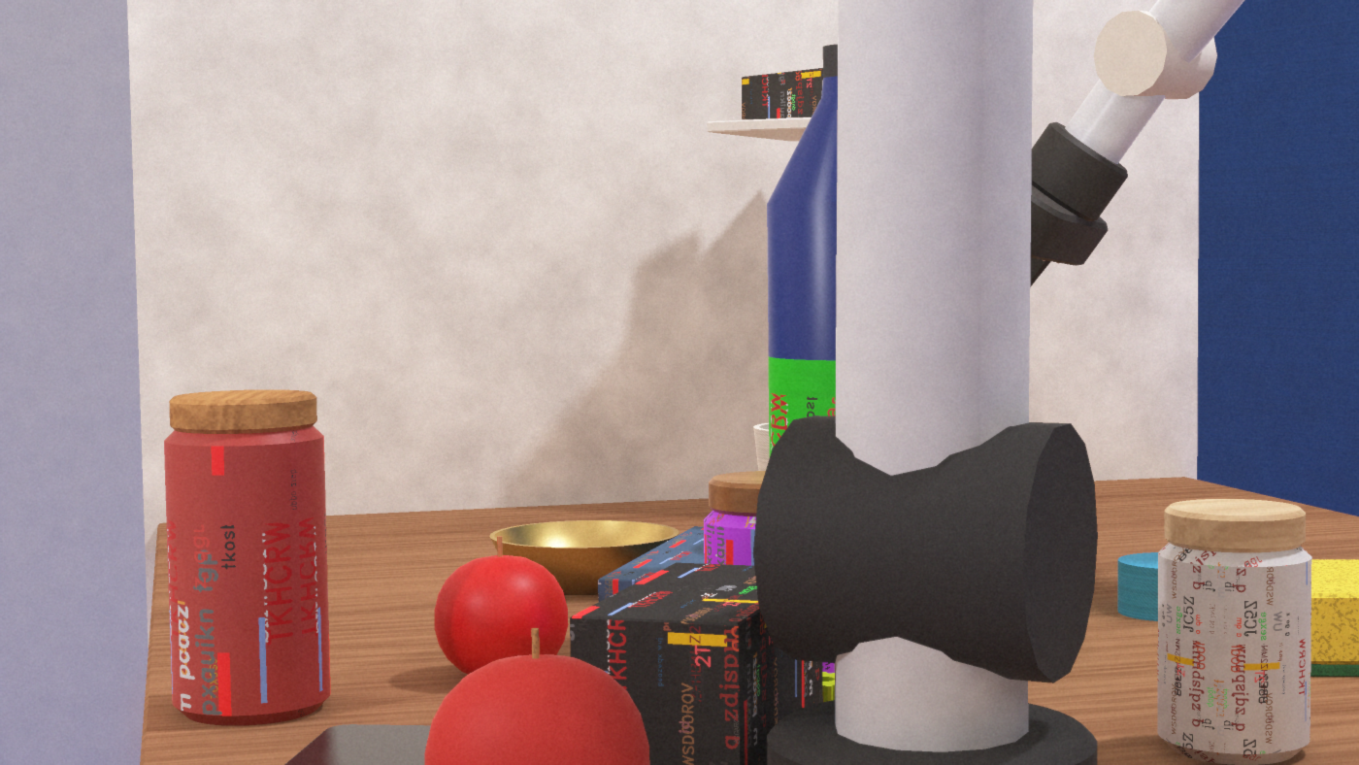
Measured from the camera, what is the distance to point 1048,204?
1.27m

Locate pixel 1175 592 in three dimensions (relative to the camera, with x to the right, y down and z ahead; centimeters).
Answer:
(20.2, 8.6, 82.2)

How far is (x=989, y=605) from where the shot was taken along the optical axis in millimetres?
681

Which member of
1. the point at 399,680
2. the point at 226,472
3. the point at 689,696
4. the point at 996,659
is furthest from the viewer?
the point at 399,680

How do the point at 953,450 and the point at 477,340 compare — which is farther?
the point at 477,340

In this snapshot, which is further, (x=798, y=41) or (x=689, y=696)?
(x=798, y=41)

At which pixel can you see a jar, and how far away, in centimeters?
[1234,631], 80.6 centimeters

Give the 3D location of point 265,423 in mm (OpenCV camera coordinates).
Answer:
(-184, 18, 896)

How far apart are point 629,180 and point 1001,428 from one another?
3.164 feet

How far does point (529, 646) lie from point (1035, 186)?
1.715 feet

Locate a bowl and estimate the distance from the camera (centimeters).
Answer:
[586,561], 119.7 centimeters

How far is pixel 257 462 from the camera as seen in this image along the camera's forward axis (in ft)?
2.93

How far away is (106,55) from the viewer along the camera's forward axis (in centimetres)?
387.3

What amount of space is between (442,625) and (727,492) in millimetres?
161

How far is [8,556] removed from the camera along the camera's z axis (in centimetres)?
383.1

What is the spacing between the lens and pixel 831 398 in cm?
98.7

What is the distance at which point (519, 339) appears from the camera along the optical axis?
1628mm

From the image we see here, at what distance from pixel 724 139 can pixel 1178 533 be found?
0.89 metres

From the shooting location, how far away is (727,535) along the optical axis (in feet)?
3.02
